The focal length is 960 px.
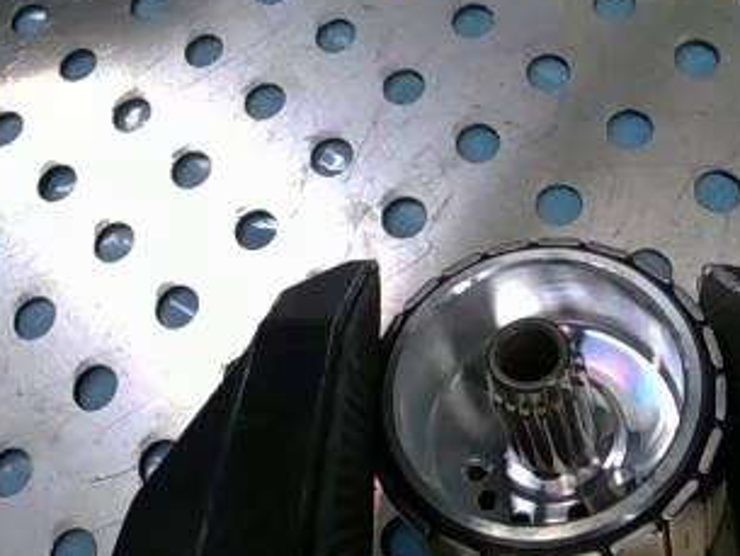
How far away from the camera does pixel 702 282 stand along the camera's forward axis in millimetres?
97

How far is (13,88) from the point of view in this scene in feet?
0.504

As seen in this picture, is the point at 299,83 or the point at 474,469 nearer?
the point at 474,469

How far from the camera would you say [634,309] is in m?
0.089

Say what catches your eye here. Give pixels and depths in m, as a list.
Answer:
- roller [551,443]: 0.084 m

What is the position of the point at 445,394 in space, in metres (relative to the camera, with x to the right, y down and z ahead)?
(0.007, 0.011, 0.092)

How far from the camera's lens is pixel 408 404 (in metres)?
0.092

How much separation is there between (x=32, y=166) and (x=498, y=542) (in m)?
0.096

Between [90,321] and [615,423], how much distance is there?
77 millimetres

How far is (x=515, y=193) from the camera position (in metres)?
0.129

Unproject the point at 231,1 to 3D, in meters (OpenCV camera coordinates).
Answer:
(-0.022, -0.044, 0.152)

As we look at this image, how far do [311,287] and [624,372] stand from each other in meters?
0.031

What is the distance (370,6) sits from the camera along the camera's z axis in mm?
146

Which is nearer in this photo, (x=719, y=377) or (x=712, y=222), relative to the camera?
(x=719, y=377)

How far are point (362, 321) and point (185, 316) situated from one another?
46 millimetres

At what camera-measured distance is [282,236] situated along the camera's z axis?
13.4 cm

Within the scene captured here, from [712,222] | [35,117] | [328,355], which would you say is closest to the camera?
[328,355]

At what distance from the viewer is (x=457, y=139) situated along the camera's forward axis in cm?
13.5
